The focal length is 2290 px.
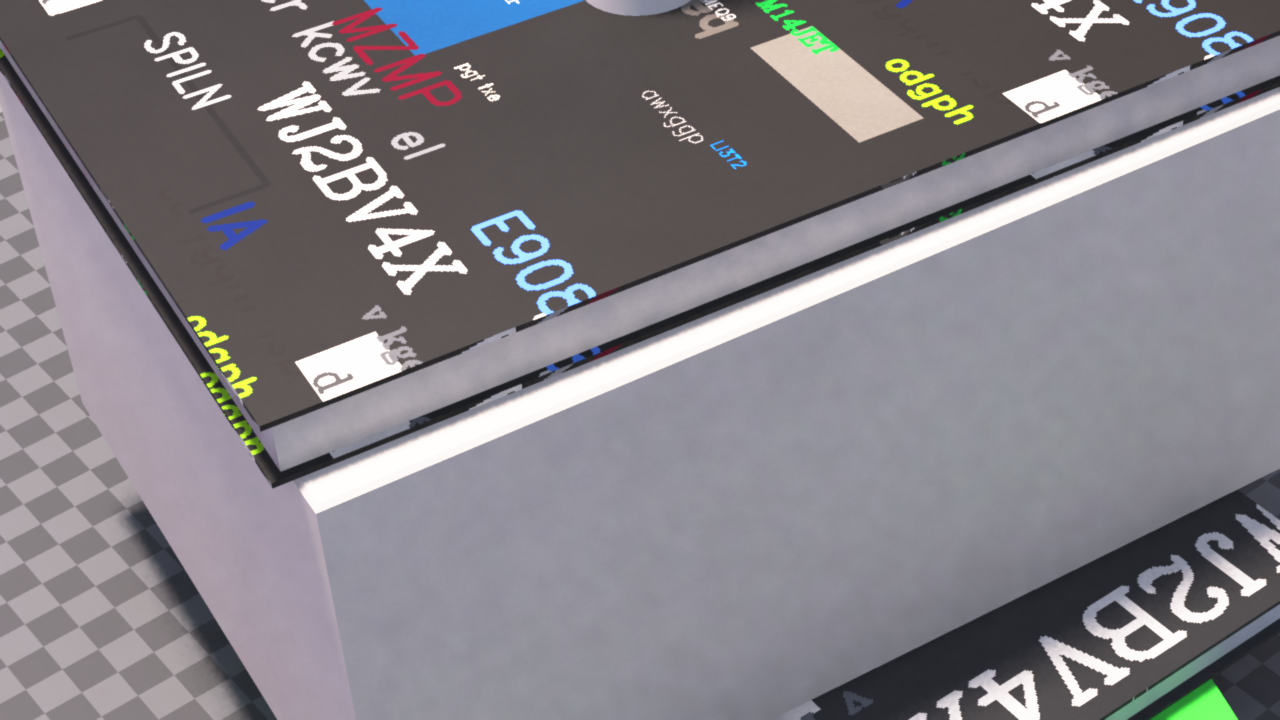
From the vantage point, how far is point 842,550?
38.0 centimetres

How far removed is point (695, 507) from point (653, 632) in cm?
2.5

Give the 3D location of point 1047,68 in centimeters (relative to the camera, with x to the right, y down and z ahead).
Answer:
(6.5, -4.7, 36.5)

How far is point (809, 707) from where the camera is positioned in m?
0.400

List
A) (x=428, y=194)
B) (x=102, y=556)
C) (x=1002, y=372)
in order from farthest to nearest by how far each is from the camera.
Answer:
(x=102, y=556)
(x=1002, y=372)
(x=428, y=194)

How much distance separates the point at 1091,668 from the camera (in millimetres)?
403

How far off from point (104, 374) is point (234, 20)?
0.265ft

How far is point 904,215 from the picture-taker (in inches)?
13.86

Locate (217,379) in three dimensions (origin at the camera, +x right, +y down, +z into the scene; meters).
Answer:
(-0.062, 0.003, 0.333)

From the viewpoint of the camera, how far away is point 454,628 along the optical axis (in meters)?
0.341

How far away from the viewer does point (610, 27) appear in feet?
1.248

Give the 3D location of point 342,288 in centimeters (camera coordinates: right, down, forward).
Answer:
(-4.3, -1.0, 33.1)

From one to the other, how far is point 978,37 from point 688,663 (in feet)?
0.370

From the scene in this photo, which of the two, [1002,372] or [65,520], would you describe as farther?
[65,520]

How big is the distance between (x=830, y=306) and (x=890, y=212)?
0.018 m

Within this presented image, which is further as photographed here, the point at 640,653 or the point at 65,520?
the point at 65,520

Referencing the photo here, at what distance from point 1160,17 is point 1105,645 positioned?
0.367 feet

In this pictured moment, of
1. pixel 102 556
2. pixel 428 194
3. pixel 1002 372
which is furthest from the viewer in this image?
pixel 102 556

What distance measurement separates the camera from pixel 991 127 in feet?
1.160

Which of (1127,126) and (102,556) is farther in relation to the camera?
(102,556)

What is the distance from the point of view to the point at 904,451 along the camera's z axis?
0.374 m

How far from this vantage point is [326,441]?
0.318 m

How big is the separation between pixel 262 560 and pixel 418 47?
88mm
